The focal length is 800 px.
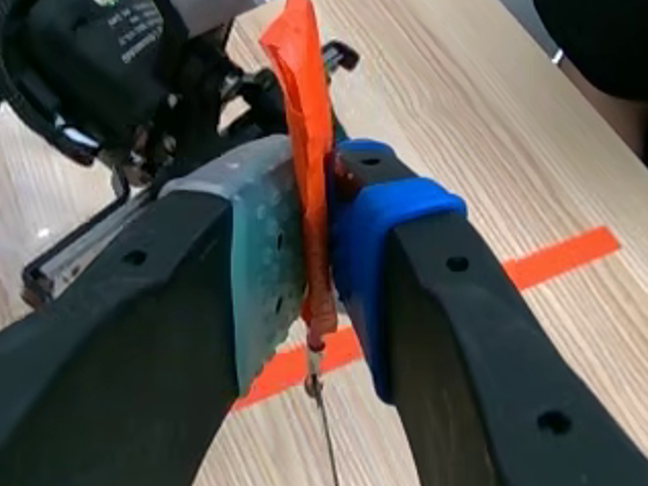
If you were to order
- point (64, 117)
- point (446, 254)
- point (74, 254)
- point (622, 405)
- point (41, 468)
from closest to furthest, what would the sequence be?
point (41, 468) < point (446, 254) < point (74, 254) < point (64, 117) < point (622, 405)

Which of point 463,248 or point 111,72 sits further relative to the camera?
point 111,72

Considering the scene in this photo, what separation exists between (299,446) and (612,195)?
27.5cm

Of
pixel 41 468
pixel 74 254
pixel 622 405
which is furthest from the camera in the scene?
pixel 622 405

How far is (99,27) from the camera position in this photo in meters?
0.26

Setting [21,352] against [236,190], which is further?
[236,190]

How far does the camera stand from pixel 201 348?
0.10 metres

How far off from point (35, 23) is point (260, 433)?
0.792 feet

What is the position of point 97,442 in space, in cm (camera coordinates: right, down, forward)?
(-2.1, 1.9, 8.1)

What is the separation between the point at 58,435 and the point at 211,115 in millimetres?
202

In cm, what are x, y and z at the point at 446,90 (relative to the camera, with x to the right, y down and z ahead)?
(9.1, -11.2, 58.0)

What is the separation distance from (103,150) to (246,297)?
0.599 ft

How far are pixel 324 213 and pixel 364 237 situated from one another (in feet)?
0.05

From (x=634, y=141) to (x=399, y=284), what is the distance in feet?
2.05

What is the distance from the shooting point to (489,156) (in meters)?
0.55

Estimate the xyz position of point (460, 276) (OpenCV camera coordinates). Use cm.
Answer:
(1.5, 0.4, 8.8)

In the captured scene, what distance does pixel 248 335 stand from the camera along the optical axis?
112 mm

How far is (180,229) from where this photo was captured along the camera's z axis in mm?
96

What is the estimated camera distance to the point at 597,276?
50.0cm

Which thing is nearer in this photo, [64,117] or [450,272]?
[450,272]

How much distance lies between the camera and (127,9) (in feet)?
0.88

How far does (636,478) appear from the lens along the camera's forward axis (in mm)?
62

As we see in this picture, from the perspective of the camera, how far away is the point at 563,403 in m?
0.07
